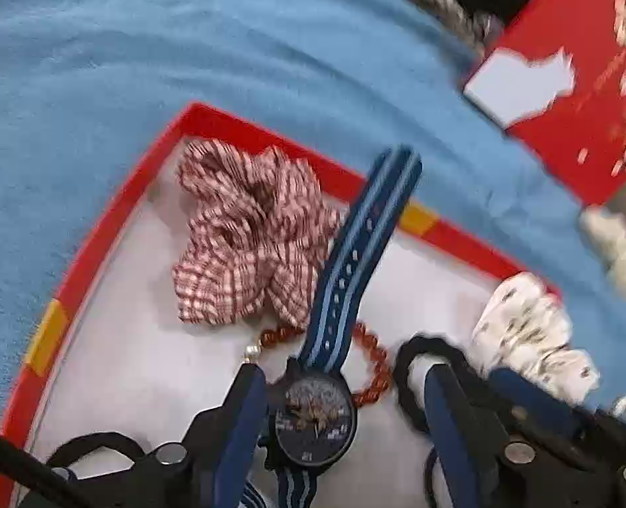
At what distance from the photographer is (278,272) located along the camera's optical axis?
15.9 cm

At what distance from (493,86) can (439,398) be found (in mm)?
393

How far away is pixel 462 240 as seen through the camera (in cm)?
22.9

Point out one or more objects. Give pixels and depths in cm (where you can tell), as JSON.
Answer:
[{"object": "blue-strapped watch", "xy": [314, 416], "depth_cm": 14.2}, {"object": "cherry-print scrunchie", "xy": [531, 329], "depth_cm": 20.3}, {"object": "red-rimmed white tray", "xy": [104, 236], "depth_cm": 14.6}, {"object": "red checked scrunchie", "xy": [244, 230], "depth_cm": 16.3}, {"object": "black wavy hair tie", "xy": [411, 356]}]

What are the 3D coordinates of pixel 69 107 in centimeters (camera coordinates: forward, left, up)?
(18.5, 13.4, 8.0)

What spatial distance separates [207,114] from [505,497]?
0.197m

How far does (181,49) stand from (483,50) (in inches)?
15.87

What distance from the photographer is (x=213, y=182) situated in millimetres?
164

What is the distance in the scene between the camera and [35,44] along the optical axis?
0.192 meters

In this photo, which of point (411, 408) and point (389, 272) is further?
point (389, 272)

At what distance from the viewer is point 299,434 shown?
0.449 feet

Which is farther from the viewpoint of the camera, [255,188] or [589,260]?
[589,260]

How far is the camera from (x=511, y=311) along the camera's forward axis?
0.202 meters

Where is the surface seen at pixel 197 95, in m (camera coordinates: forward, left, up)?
(0.230, 0.071, 0.096)

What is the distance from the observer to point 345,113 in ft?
0.919

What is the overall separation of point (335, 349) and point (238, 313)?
3.9 centimetres

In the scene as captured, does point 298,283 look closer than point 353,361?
Yes

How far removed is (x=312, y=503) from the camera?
139mm
